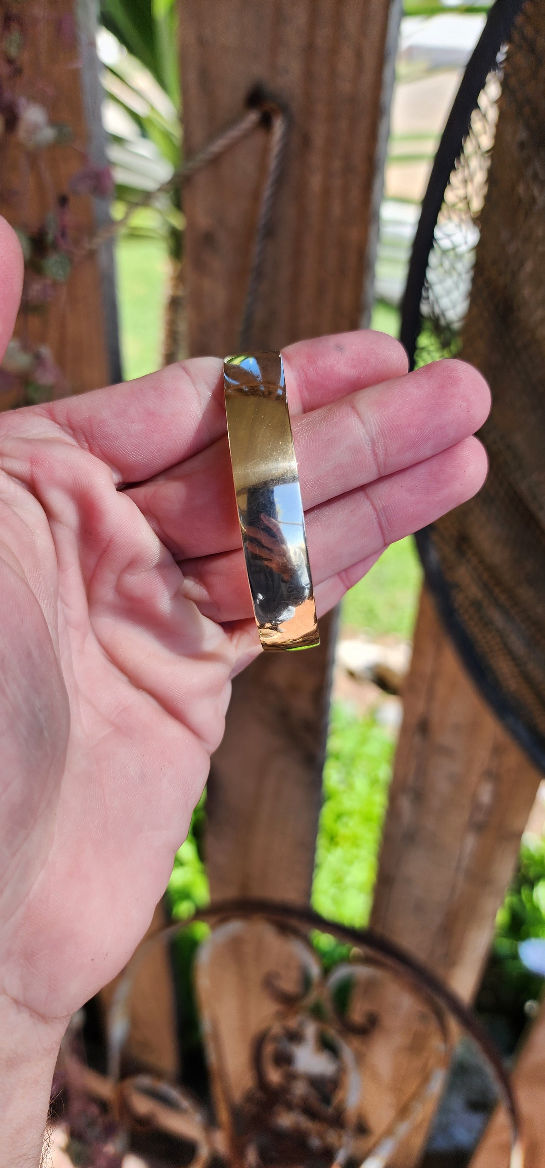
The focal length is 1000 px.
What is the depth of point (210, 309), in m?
0.313
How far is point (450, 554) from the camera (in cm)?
30.2
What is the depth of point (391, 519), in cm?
24.2
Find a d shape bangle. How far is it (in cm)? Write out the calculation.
Location: (270, 500)
Opposite edges: (249, 353), (291, 647)
Apparent size = √((291 − 249)² + (647 − 353)²) = 297 px
Physical size ≈ 6.5 cm
Depth = focal length × physical size ÷ apparent size = 1000 × 6.5 ÷ 297 = 21.9 cm
